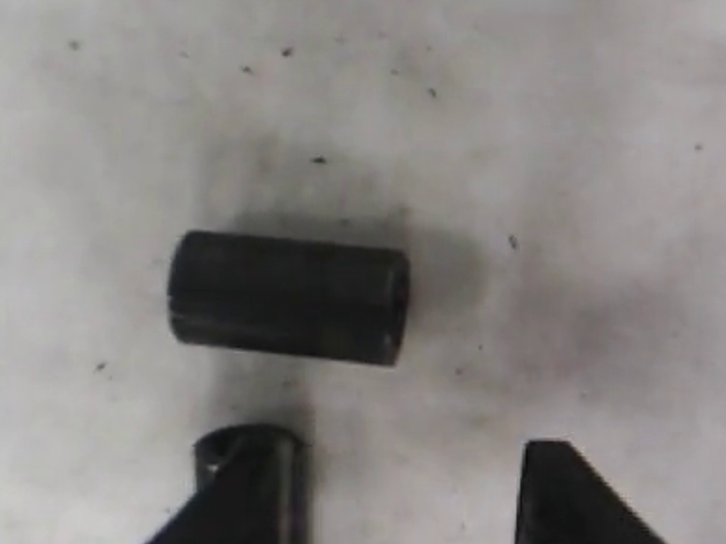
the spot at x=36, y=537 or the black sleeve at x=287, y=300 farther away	the spot at x=36, y=537
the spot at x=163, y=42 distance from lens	15 centimetres
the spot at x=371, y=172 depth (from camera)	15 centimetres
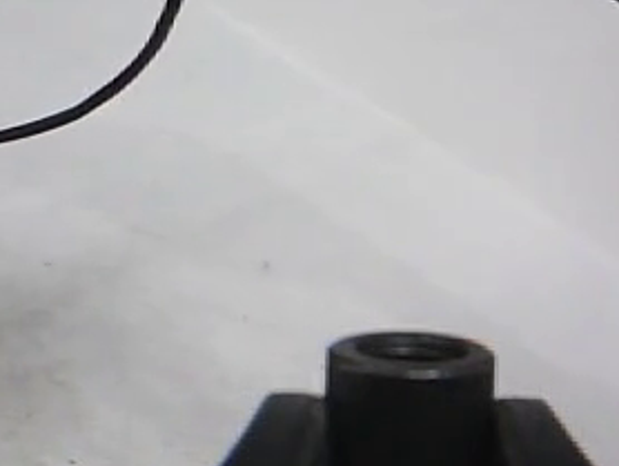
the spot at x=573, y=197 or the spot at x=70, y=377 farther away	the spot at x=573, y=197
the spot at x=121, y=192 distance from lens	62 centimetres
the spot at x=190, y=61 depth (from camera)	83 centimetres
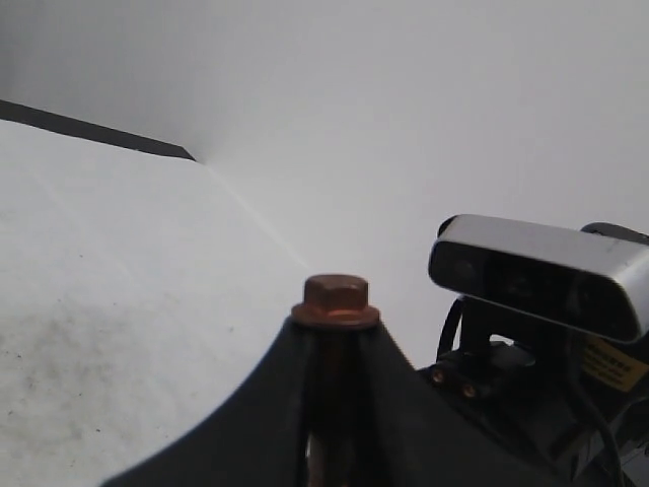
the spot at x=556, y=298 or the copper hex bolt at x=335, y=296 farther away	the spot at x=556, y=298
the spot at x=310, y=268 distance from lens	77 centimetres
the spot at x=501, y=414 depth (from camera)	16 centimetres
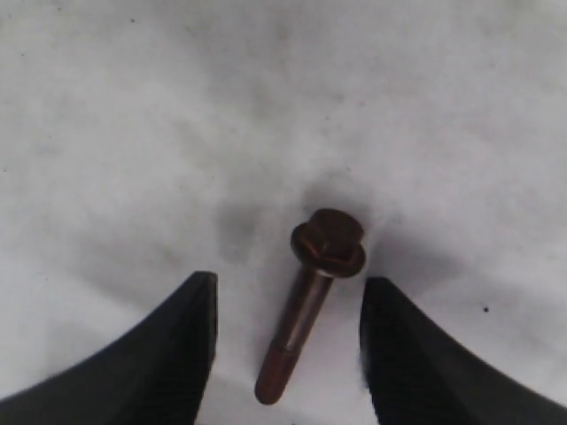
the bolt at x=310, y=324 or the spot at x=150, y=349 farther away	the bolt at x=310, y=324
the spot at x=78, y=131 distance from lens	13 centimetres
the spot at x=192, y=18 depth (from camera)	11 centimetres
